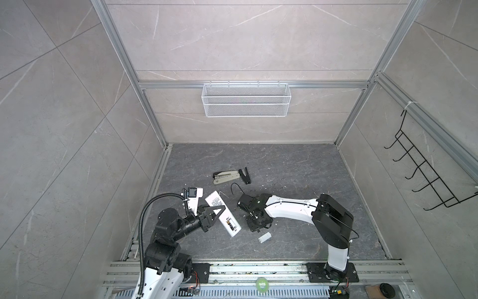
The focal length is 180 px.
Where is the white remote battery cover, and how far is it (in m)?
(265, 237), 0.846 m
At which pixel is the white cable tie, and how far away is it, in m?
(409, 102), 0.709 m
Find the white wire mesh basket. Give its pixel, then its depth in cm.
(217, 102), 89.8 cm
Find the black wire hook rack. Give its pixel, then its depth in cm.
(447, 198), 60.0 cm
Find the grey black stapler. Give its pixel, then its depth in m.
(220, 177), 1.030 m
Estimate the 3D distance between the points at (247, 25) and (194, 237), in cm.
95.0
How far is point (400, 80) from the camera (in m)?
0.788
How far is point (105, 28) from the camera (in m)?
0.732
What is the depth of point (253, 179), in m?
1.051
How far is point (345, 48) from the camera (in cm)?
81.8
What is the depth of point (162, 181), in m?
1.050
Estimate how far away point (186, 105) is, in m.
1.038
